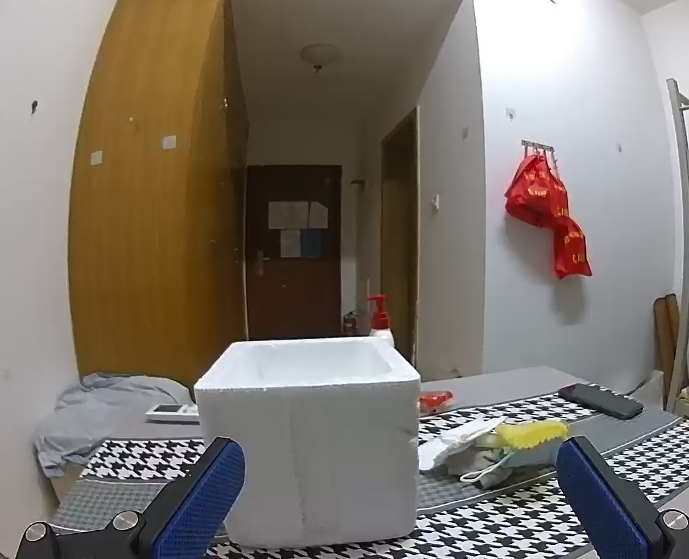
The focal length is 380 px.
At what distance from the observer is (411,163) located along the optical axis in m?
2.708

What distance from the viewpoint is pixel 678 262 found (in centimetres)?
181.5

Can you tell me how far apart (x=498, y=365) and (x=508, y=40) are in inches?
66.40

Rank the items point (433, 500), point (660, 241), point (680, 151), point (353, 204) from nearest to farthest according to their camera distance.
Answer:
point (433, 500) → point (680, 151) → point (660, 241) → point (353, 204)

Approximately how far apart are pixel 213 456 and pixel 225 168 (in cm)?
264.1

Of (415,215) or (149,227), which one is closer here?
(149,227)

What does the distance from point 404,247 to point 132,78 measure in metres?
2.389

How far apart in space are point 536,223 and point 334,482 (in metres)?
1.609

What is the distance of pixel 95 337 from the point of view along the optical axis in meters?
1.398

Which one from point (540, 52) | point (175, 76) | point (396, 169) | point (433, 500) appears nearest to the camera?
point (433, 500)

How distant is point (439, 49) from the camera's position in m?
1.963

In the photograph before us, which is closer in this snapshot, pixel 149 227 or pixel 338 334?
pixel 149 227

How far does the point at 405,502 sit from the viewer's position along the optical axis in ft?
0.933

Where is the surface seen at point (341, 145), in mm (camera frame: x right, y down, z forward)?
(-72, -1519, 4093)

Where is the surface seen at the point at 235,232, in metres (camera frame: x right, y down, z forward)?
(-0.966, -0.428, 3.223)

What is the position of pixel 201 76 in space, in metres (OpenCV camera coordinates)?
(-0.673, -0.934, 1.461)

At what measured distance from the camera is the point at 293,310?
4087 millimetres

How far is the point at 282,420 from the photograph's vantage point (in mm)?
270

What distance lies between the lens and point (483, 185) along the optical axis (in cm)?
158.8

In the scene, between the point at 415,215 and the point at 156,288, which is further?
the point at 415,215

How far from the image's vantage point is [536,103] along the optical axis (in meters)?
1.590

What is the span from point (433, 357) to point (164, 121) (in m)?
1.896

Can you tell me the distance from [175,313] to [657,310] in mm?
2718
